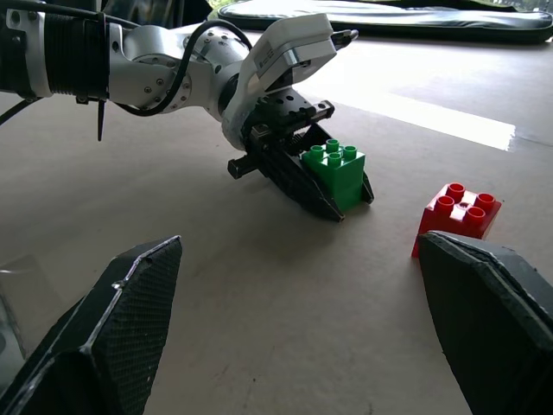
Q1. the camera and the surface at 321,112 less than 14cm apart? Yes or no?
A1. No

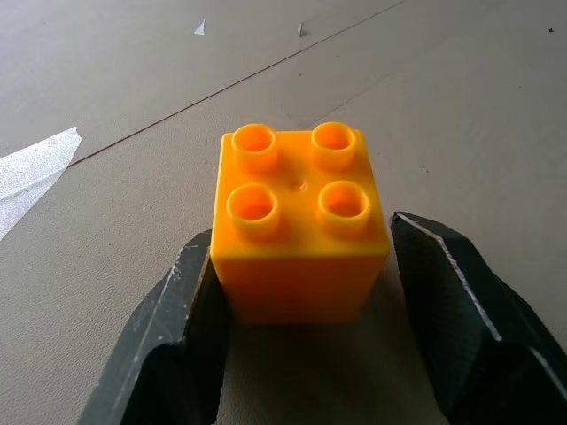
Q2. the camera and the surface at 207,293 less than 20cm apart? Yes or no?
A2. Yes

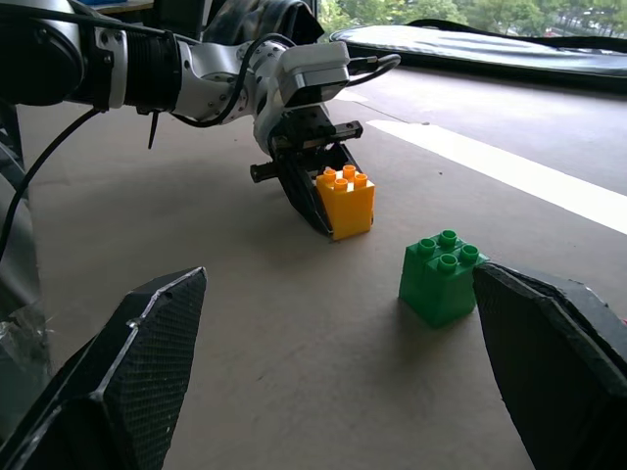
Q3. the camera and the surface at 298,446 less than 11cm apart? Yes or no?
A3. No

